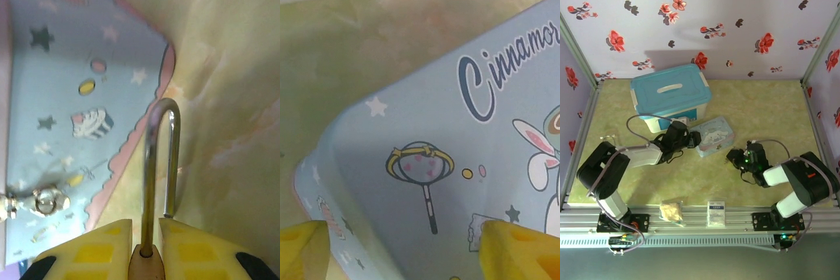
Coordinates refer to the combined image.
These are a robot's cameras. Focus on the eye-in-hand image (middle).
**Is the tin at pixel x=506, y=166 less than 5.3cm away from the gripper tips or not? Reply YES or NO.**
YES

